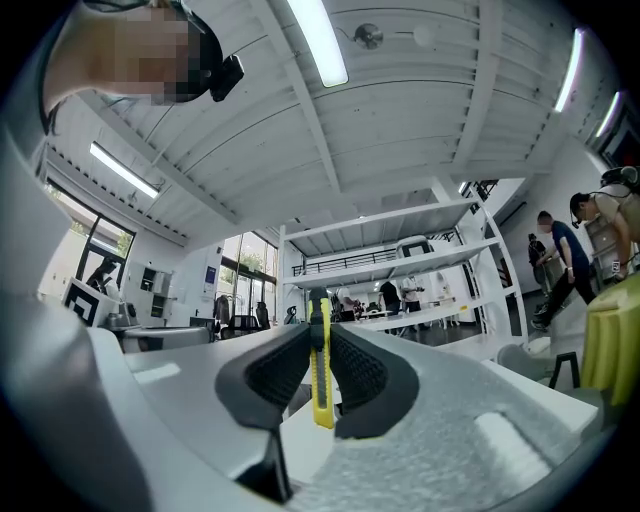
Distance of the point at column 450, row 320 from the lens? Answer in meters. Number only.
2.81

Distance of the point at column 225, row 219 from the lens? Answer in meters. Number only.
2.28

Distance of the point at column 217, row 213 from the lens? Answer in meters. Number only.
2.13

